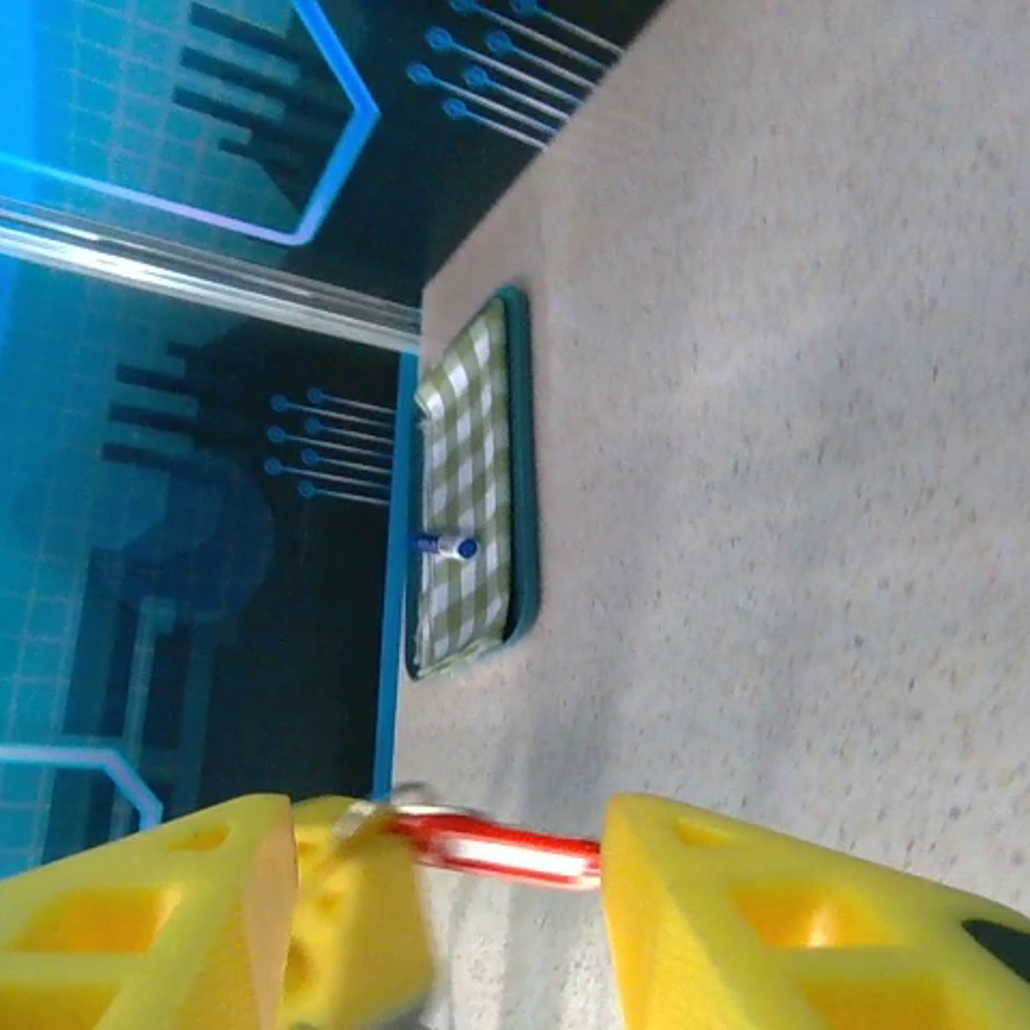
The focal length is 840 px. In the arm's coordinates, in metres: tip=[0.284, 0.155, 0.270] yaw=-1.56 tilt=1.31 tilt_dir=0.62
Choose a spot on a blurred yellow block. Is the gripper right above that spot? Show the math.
Blurred yellow block: at (357, 934)
Where the gripper would land: right of the image
Offset right in the image ≈ -0.079 m
Offset up in the image ≈ -0.009 m
Image right, in the arm's axes = (cos(yaw), sin(yaw)) = (cos(-1.56), sin(-1.56)) = (0.011, -1.000)
Image up, in the arm's axes = (-sin(yaw), cos(yaw)) = (1.000, 0.011)
Move = offset right · image right + offset up · image up = -0.079 · (0.011, -1.000) + (-0.009) · (1.000, 0.011) = (-0.010, 0.079) m
Target = tip + move = (0.284, 0.155) + (-0.010, 0.079) = (0.274, 0.234) m
Distance to move = √((-0.010)² + 0.079²) = 0.080 m
Lined up (within 0.02 m)? 0.080 ≥ 0.02, so no
